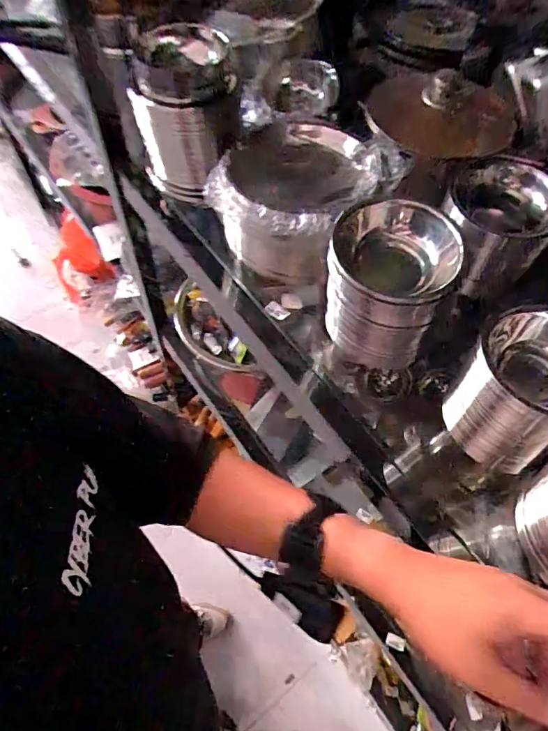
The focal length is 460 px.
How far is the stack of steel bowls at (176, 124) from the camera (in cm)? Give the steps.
Edge pixels: (185, 23), (185, 201)
Actual size ≈ 24.2 cm
Size in the image = 201 - 23 = 178 px
Depth = focal length × actual size / size in the image = 460 × 24.2 / 178 = 62.5 cm
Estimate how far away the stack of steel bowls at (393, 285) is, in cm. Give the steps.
Edge pixels: (393, 199), (393, 370)
Actual size ≈ 18.3 cm
Size in the image = 370 - 199 = 171 px
Depth = focal length × actual size / size in the image = 460 × 18.3 / 171 = 49.2 cm
